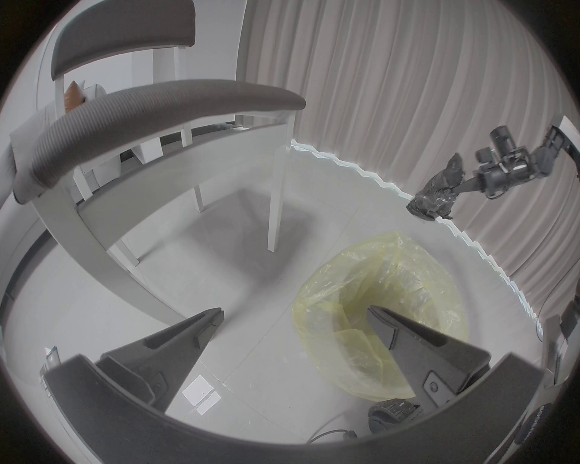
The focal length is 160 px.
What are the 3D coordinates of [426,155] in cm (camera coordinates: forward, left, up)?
(83.8, -98.8, 56.6)

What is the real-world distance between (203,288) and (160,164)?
0.41m

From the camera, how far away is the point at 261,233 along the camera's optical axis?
0.58 m

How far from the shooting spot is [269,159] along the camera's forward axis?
3.583 ft

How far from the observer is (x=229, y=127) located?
1676 mm

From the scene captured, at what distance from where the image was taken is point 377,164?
1.15 meters

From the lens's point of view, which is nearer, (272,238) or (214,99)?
(214,99)

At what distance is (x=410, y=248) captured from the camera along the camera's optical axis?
25.7 centimetres

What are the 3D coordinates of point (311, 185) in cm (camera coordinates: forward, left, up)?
(90.8, -12.1, 28.6)

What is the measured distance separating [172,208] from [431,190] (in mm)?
925

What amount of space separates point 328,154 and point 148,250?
4.842 ft

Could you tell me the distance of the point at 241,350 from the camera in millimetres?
317

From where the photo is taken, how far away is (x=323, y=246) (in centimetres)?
59.2

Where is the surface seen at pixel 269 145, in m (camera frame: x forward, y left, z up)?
(0.237, 0.036, 0.146)

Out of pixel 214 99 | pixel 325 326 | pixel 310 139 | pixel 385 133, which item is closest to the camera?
pixel 214 99

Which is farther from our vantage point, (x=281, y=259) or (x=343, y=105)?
(x=343, y=105)

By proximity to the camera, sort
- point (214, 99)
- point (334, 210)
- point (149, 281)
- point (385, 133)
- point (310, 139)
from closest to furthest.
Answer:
1. point (214, 99)
2. point (149, 281)
3. point (334, 210)
4. point (385, 133)
5. point (310, 139)

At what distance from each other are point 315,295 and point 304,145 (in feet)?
5.09

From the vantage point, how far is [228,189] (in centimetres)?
75.9

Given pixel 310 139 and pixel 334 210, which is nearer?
pixel 334 210

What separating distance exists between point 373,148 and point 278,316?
1.31m

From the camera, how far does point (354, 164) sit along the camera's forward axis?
1.27 metres
